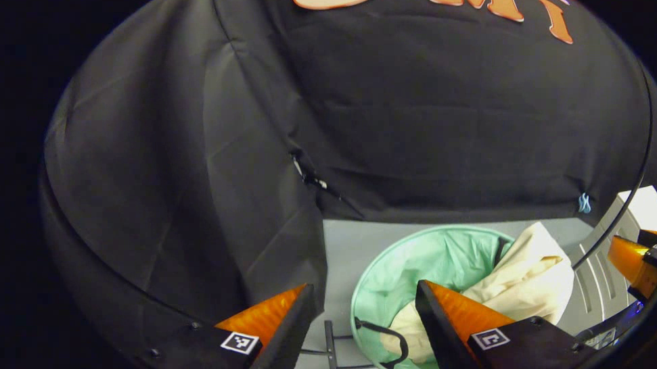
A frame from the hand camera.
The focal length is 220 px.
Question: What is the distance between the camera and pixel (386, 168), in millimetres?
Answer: Approximately 886 millimetres.

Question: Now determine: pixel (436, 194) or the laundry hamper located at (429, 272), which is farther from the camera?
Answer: Pixel (436, 194).

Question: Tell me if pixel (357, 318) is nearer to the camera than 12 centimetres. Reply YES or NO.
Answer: NO.

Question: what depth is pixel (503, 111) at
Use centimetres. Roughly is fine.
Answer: Approximately 55 centimetres.

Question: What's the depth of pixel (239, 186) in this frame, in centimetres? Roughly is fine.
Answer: Approximately 65 centimetres.

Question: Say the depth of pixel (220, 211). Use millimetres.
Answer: Approximately 588 millimetres.

